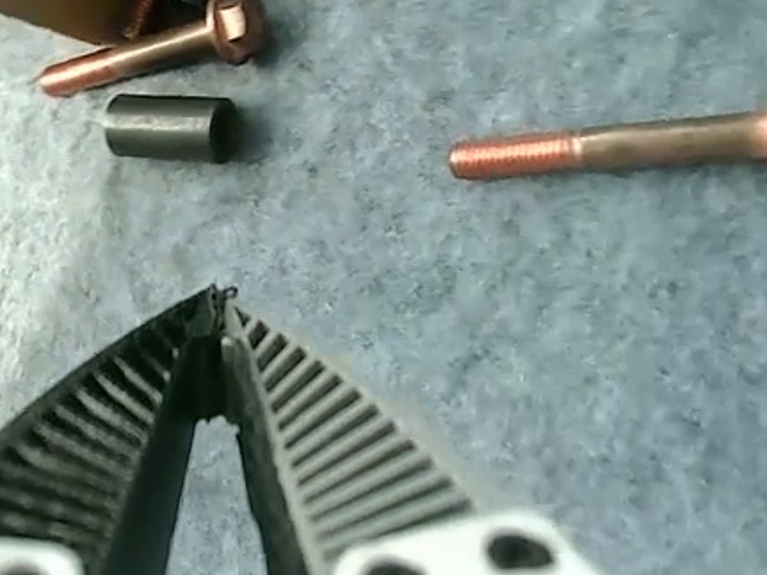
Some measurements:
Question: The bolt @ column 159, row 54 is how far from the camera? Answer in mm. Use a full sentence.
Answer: The z-distance from the camera to the bolt @ column 159, row 54 is 224 mm.

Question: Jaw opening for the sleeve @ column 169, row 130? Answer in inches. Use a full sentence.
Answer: The breadth of the sleeve @ column 169, row 130 is about 0.7 in.

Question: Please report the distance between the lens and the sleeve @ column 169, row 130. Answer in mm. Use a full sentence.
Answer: The sleeve @ column 169, row 130 has a depth from the camera of 214 mm.

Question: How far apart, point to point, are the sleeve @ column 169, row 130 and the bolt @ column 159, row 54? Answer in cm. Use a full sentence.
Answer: The distance from the sleeve @ column 169, row 130 to the bolt @ column 159, row 54 is 2.5 cm.

